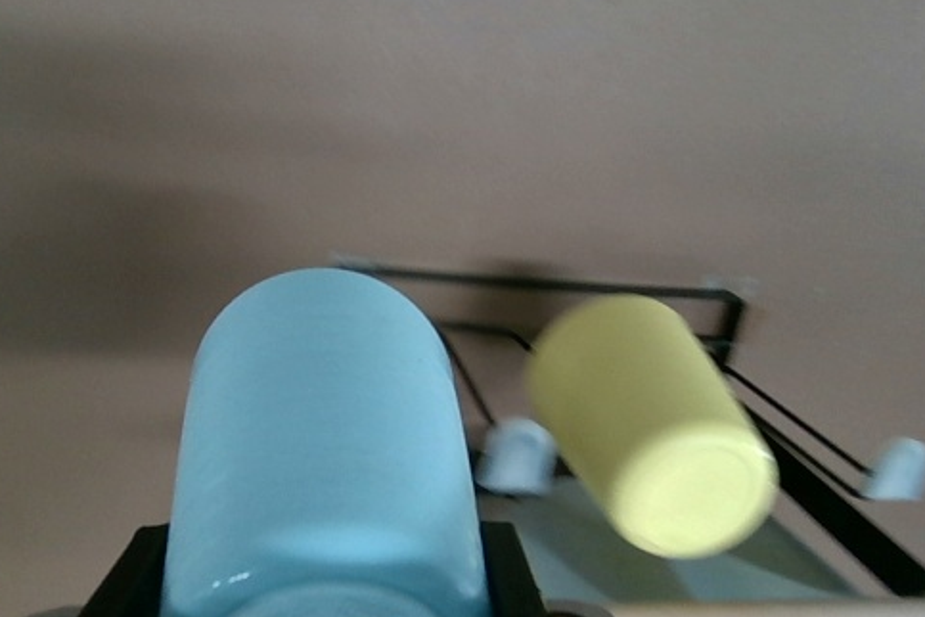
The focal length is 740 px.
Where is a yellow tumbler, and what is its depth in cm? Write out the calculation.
Position in the image: (654, 426)
Edge pixels: (574, 309), (725, 549)
Size in the image = √((725 − 574)² + (549 − 309)²) = 284 px
Real size ≈ 10.5 cm
Distance from the camera = focal length × real size / size in the image = 740 × 10.5 / 284 = 27.4 cm
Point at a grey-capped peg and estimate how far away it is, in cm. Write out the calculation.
Position in the image: (514, 458)
Edge pixels: (513, 495), (521, 419)
Size in the image = √((521 − 513)² + (495 − 419)²) = 76 px
Real size ≈ 3.1 cm
Distance from the camera = focal length × real size / size in the image = 740 × 3.1 / 76 = 30.2 cm
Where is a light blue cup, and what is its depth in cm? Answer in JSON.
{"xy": [326, 495], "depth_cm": 12.4}
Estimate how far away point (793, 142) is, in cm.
39.7
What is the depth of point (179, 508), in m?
0.138
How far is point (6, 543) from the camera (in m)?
0.400
